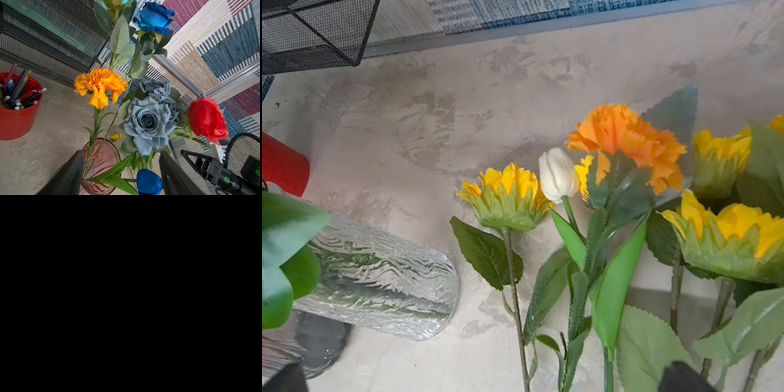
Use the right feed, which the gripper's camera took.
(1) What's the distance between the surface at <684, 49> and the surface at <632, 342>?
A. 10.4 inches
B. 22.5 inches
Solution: A
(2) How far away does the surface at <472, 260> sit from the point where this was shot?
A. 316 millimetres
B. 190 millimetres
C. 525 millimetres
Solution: A
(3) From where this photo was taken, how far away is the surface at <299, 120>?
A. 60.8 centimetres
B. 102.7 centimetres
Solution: A
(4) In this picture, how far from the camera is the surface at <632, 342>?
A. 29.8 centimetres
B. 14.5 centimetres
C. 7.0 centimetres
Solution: A
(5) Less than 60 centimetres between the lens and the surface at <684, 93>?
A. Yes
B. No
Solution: A
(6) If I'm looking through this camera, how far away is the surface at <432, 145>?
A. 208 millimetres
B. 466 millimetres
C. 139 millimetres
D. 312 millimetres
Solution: B
